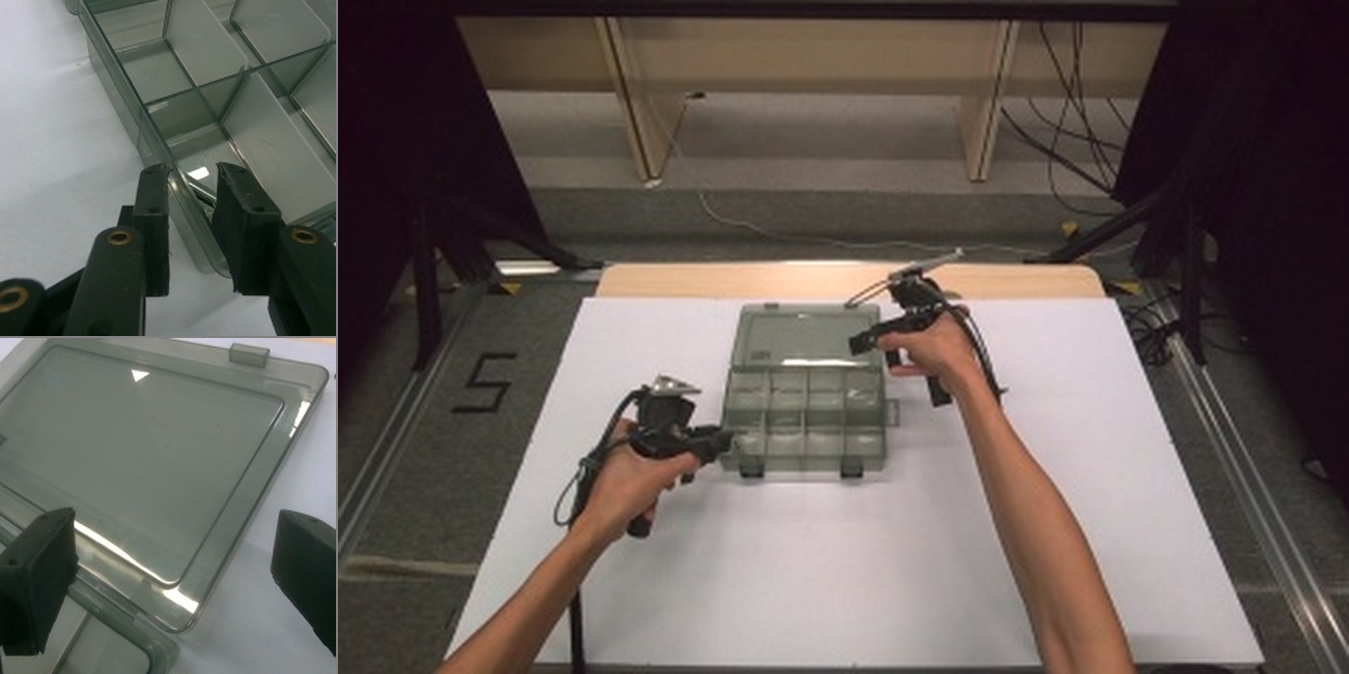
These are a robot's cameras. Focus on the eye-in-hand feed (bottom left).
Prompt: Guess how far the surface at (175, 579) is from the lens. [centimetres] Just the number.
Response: 14.5

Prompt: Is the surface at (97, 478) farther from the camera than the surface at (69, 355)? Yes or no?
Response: no

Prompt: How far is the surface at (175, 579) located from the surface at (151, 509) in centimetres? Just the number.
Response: 3.8

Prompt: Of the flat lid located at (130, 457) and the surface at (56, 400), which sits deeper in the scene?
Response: surface at (56, 400)

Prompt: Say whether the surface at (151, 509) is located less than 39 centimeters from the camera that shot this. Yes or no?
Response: yes

